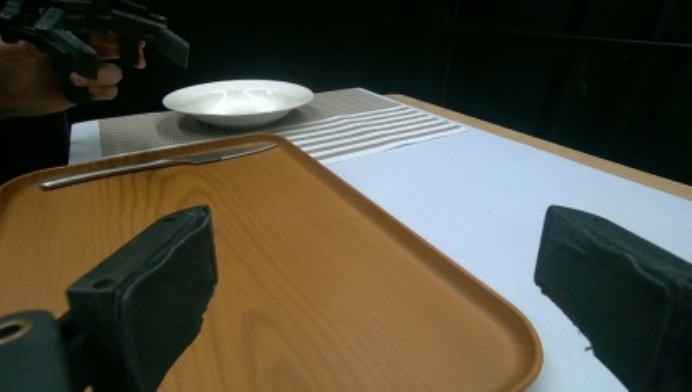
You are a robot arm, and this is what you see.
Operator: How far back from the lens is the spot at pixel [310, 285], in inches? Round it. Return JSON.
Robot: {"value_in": 9}
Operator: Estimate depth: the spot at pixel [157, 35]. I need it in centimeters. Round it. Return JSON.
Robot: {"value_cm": 36}
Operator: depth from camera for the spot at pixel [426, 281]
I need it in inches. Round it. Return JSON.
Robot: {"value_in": 9}
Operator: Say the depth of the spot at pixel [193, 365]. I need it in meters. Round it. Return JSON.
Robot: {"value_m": 0.17}
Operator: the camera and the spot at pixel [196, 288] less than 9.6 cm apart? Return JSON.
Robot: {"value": true}
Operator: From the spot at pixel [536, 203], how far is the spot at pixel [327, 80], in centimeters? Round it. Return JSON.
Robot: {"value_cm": 65}
